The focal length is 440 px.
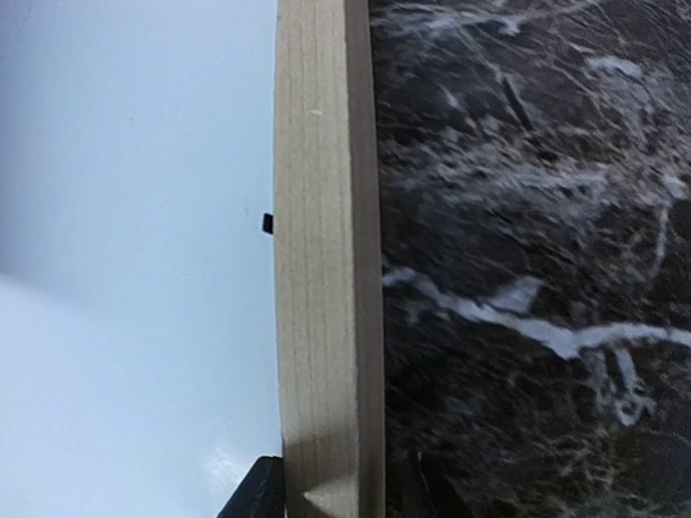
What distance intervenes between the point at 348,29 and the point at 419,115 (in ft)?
0.104

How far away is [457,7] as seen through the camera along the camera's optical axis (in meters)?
0.108

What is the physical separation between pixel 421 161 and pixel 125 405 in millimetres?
117

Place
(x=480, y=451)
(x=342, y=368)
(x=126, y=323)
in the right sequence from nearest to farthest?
1. (x=342, y=368)
2. (x=480, y=451)
3. (x=126, y=323)

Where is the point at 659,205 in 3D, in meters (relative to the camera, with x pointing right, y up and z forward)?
(0.079, 0.013, 0.090)

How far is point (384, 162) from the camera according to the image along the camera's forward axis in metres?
0.113

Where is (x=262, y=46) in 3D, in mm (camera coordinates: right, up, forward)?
(-25, 63, 117)

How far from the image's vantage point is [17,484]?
142 millimetres

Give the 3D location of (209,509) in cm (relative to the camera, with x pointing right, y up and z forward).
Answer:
(-4.1, -7.6, 11.3)

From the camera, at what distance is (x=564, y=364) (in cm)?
9.6

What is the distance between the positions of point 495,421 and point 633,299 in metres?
0.046

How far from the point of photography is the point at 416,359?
0.353ft

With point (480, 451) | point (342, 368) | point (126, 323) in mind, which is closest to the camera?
point (342, 368)

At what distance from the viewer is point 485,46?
105 mm

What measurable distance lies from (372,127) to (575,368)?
0.248 feet

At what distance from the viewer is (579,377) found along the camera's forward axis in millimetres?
94

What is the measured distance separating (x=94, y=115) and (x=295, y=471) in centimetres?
13.6

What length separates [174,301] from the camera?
119mm

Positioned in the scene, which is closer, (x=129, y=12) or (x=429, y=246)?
(x=429, y=246)

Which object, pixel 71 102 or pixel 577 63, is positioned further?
pixel 71 102

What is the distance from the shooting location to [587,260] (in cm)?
9.5

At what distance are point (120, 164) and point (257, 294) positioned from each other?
0.223ft
